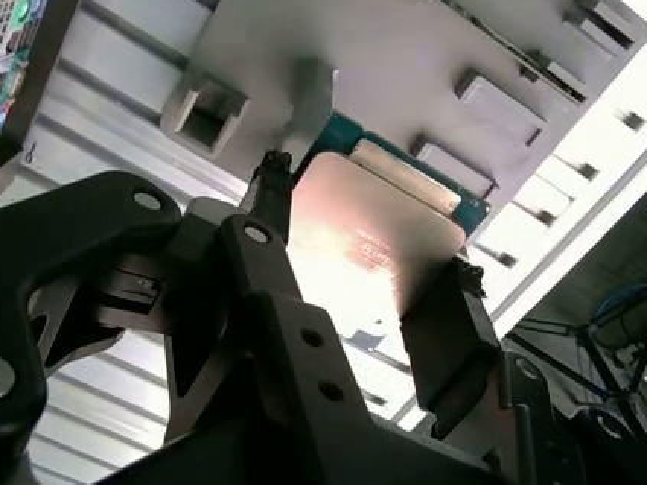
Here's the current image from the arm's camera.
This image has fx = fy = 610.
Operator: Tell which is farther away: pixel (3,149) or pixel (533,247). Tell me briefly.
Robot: When pixel (3,149) and pixel (533,247) are compared by camera distance, the farther is pixel (533,247).
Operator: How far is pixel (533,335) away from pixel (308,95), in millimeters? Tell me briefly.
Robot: The vector from pixel (533,335) to pixel (308,95) has a length of 1223 mm.
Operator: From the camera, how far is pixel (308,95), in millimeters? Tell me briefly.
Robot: In this image, the depth of pixel (308,95) is roughly 345 mm.
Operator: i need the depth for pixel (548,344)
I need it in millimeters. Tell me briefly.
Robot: Pixel (548,344) is at a depth of 1423 mm.
